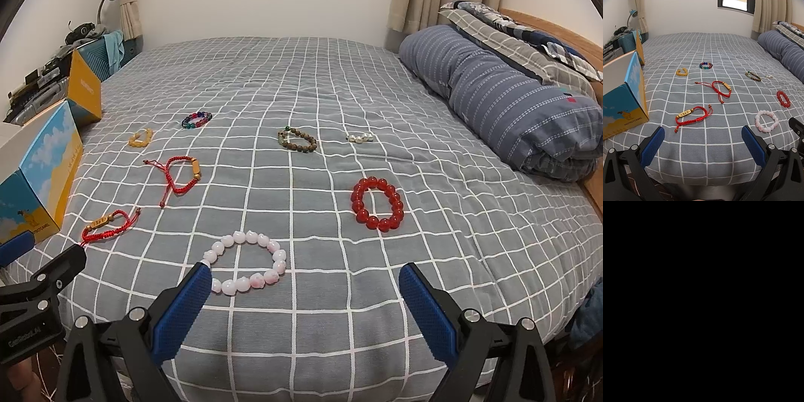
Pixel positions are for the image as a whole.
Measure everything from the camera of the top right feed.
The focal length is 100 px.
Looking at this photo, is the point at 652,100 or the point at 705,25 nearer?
the point at 652,100

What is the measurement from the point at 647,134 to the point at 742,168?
20.3cm

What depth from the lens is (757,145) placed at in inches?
2.74

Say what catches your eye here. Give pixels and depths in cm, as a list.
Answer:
- grey checked bed (703, 147): 16.2 cm
- gold tag (685, 113): 21.4 cm

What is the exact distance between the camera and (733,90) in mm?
276

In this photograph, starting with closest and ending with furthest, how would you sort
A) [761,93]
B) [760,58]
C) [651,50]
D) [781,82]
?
[761,93] → [781,82] → [760,58] → [651,50]

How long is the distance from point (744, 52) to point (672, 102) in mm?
698

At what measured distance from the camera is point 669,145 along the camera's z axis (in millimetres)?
163

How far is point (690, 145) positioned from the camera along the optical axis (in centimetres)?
16.5

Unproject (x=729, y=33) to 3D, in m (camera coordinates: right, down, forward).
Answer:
(0.339, -0.861, 0.975)

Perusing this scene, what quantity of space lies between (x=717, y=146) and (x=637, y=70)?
30.0cm

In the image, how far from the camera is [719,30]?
37.97 inches

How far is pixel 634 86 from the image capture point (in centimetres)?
16.1

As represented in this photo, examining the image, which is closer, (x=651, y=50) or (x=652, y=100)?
(x=652, y=100)

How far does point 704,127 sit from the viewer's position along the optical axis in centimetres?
19.2

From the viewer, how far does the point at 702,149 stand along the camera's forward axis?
0.524 ft

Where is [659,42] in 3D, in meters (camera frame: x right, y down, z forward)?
(-0.502, -0.662, 0.847)

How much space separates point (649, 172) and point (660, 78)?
29.8 cm
